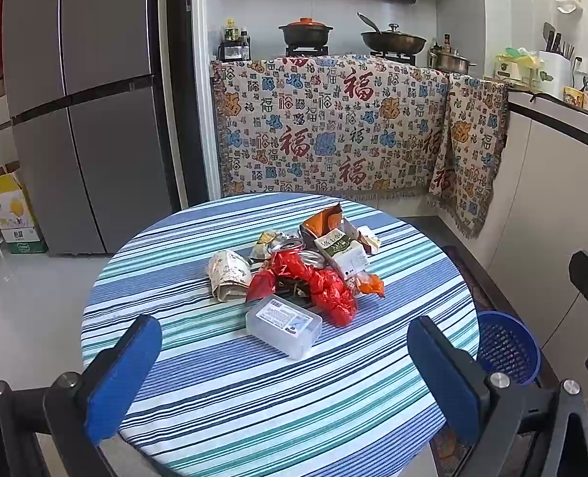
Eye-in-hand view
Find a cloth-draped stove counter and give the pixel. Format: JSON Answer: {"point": [337, 126]}
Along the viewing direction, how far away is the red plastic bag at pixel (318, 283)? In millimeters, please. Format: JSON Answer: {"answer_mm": 397}
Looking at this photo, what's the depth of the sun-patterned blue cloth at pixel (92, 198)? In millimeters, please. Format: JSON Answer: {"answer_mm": null}
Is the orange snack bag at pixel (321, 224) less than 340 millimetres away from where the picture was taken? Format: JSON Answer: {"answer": false}
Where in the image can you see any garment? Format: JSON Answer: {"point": null}
